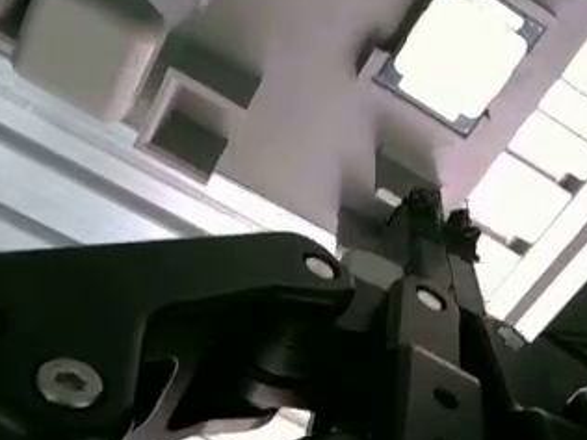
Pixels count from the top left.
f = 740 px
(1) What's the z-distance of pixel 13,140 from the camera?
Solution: 36.3 centimetres
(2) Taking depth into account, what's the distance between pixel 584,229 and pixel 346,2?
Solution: 15.7 centimetres
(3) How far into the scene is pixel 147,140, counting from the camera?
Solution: 30.6 centimetres
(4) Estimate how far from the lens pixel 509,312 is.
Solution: 37.7 centimetres
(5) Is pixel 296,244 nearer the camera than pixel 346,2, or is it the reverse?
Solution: pixel 296,244
